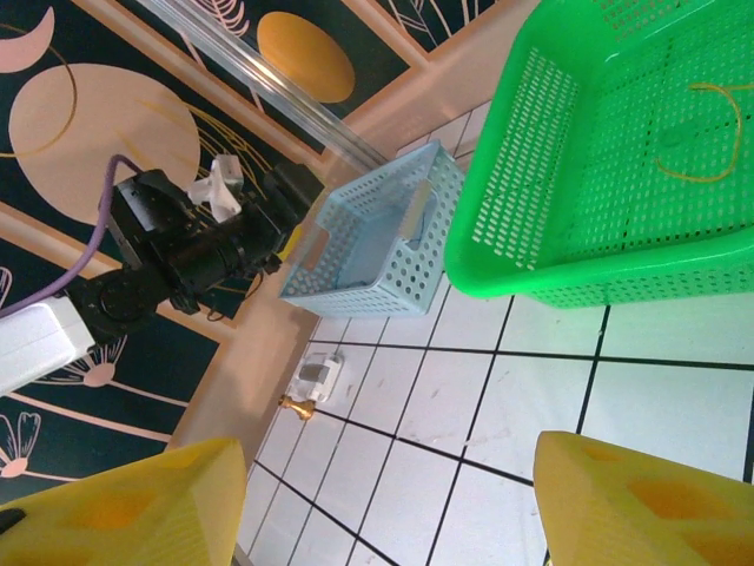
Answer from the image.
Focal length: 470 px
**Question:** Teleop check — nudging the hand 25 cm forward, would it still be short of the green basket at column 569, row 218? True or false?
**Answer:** true

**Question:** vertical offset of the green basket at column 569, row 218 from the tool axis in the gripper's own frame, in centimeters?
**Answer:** Move 6.2 cm down.

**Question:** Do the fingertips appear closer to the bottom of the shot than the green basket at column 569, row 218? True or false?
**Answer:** True.

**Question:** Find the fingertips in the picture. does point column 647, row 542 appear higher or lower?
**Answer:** In the picture, point column 647, row 542 appears lower than the fingertips.

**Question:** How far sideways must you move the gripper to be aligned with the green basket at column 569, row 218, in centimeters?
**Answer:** It comes to 17.5 cm right.

